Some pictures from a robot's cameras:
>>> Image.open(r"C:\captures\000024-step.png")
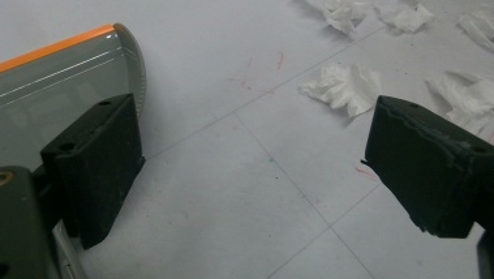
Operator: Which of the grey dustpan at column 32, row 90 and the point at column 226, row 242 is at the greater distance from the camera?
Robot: the grey dustpan at column 32, row 90
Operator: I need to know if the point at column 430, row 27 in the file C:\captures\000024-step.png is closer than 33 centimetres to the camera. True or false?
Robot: true
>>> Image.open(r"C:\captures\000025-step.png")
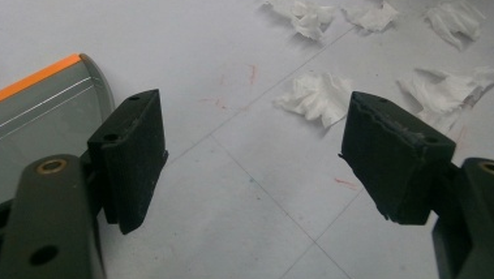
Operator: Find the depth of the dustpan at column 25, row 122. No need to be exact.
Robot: approximately 18 centimetres
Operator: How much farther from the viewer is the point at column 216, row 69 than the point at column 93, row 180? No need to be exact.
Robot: approximately 14 centimetres
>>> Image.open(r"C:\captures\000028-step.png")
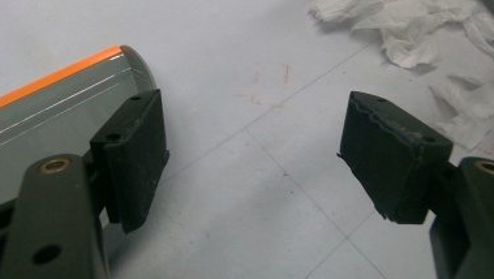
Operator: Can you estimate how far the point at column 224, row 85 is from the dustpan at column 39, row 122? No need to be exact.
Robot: approximately 13 centimetres
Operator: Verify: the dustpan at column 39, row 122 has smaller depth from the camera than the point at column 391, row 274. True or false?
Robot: false
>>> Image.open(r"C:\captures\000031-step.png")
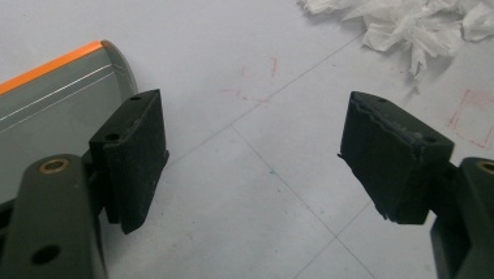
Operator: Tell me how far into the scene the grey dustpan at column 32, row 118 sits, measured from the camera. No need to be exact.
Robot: approximately 18 centimetres
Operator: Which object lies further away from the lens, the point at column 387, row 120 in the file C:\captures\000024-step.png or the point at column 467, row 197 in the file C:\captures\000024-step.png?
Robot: the point at column 387, row 120 in the file C:\captures\000024-step.png
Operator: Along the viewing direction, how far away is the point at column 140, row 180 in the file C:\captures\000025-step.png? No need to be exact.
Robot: approximately 8 centimetres
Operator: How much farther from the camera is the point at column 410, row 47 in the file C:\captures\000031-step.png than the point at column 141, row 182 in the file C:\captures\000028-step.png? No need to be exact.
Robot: 14 centimetres
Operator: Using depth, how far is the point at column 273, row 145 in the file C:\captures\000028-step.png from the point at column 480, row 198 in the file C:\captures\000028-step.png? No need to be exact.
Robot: approximately 13 centimetres
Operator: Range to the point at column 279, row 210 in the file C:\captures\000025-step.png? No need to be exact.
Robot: approximately 17 centimetres
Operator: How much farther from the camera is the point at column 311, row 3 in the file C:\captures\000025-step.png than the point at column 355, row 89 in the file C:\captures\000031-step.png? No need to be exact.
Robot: 5 centimetres
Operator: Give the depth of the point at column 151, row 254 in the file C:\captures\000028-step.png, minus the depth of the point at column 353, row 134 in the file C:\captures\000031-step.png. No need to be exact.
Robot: 5 centimetres
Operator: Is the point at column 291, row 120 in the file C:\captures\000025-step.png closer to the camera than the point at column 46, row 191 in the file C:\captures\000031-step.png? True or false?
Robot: false
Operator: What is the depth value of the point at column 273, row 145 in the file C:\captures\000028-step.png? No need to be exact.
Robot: approximately 19 centimetres
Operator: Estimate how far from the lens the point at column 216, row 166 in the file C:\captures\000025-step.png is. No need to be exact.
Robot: approximately 18 centimetres
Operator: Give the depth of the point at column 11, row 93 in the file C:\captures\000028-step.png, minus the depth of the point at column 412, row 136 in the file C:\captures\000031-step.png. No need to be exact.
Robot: 12 centimetres
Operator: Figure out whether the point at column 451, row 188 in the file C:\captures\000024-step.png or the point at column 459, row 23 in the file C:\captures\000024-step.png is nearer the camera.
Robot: the point at column 451, row 188 in the file C:\captures\000024-step.png
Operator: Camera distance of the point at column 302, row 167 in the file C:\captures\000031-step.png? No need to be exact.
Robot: approximately 17 centimetres
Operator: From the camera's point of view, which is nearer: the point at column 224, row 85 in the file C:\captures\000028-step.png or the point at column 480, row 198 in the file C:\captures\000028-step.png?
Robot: the point at column 480, row 198 in the file C:\captures\000028-step.png
